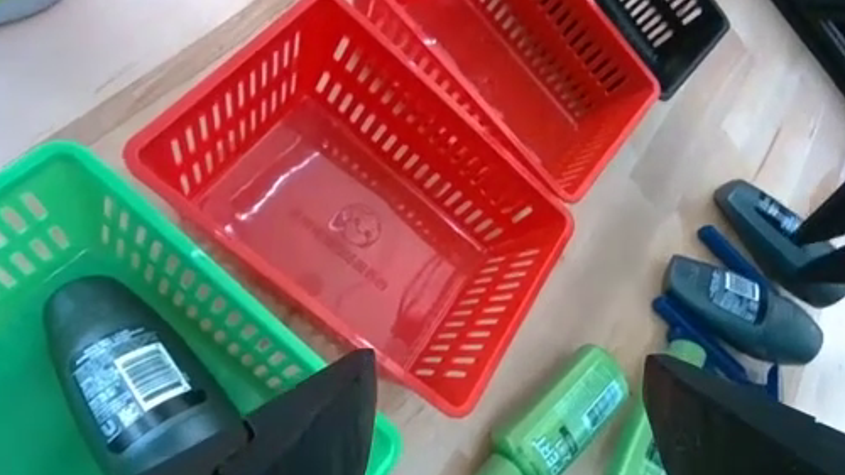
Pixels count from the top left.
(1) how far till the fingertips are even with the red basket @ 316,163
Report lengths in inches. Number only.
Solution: 6.7
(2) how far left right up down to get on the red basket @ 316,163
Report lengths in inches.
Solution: left by 3.2 and up by 0.7
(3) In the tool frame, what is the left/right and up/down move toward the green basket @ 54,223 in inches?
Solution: left by 5.9 and up by 0.4
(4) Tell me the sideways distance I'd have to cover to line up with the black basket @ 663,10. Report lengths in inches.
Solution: right by 5.1
